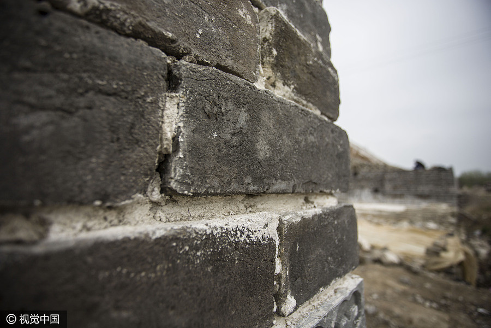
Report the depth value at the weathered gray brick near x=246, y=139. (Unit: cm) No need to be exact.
30 cm.
